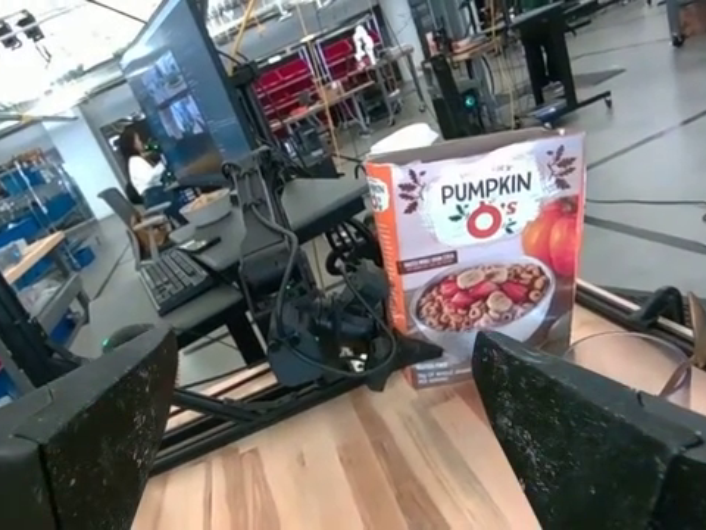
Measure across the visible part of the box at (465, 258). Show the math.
Physical size ≈ 21.7 cm
Opposite edges: (387, 271), (578, 241)
Size in pixels = √((578 - 387)² + (271 - 241)²) = 193 px
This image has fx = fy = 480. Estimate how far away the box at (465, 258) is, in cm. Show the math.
Depth = focal length · physical size / size in pixels = 480 · 21.7 / 193 = 54.0 cm
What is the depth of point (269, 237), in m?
0.615
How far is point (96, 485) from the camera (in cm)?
7.1
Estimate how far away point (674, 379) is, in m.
0.367
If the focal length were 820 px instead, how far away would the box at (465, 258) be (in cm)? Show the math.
Depth = focal length · physical size / size in pixels = 820 · 21.7 / 193 = 92.2 cm
